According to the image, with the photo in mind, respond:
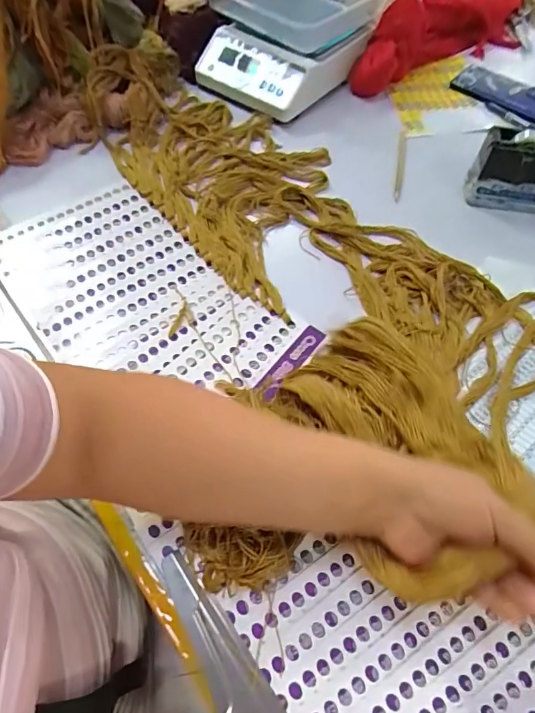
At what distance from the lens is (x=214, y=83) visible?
2.437 feet

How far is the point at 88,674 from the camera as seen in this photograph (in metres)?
0.313

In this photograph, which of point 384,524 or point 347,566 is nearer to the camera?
point 384,524

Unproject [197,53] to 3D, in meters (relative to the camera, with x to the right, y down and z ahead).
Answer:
(-0.107, -0.473, 0.748)

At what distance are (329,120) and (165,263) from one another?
35.9 cm

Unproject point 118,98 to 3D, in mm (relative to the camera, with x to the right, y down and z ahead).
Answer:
(-215, -371, 689)

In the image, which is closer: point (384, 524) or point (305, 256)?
point (384, 524)

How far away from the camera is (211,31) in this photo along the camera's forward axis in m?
0.747

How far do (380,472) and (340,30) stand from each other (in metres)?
0.683

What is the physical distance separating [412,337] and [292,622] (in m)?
0.310

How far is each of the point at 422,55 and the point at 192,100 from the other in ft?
1.245

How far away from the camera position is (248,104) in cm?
70.8

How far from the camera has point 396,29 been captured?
704 mm

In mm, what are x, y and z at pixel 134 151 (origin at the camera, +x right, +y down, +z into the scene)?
(-193, -293, 678)

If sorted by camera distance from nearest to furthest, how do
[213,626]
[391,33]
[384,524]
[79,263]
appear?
[384,524] < [213,626] < [79,263] < [391,33]

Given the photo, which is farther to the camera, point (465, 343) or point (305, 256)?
point (305, 256)

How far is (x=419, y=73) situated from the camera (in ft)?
2.480

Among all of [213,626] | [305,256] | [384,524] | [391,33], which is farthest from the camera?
[391,33]

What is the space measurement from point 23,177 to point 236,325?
0.412m

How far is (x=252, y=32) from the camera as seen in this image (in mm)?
726

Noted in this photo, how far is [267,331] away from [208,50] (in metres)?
0.510

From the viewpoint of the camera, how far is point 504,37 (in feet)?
2.633

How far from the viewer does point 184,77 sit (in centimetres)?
76.4
